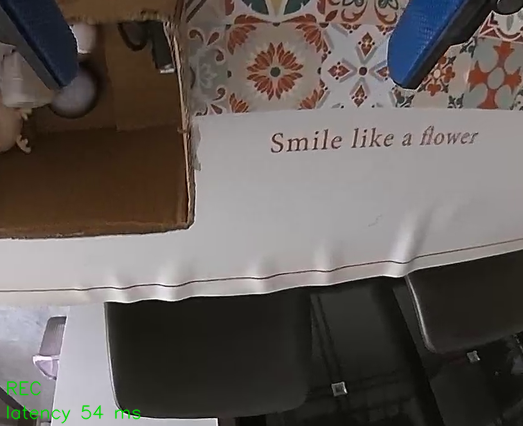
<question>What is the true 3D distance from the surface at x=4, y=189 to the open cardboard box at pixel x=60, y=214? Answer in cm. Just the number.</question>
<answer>7.2</answer>
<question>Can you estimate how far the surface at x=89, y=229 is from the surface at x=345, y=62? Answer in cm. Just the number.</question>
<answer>28.0</answer>
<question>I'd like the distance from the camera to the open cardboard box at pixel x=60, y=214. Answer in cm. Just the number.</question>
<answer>26.8</answer>
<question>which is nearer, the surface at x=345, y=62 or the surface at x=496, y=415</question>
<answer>surface at x=345, y=62</answer>
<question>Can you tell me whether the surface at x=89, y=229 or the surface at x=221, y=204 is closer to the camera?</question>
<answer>surface at x=89, y=229</answer>
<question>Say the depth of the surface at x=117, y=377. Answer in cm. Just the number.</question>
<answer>63.8</answer>
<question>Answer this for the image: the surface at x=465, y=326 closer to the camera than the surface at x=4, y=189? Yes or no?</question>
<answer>no</answer>
